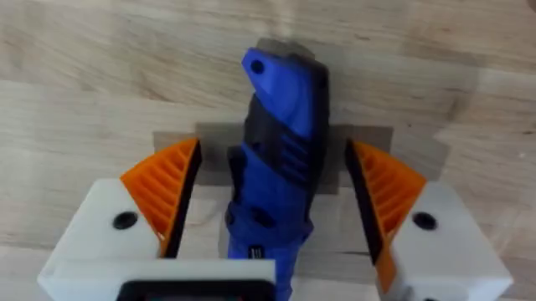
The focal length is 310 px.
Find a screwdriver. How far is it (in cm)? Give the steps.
Pixel: (276, 159)
Opposite edges: (230, 163), (319, 177)
Span in pixels = √((319 - 230)² + (177 - 163)²) = 90 px
Actual span ≈ 5.2 cm
Distance = focal length · actual span / span in pixels = 310 · 5.2 / 90 = 17.9 cm
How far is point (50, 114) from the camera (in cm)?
19.8
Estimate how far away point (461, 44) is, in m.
0.178
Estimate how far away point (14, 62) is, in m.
0.185
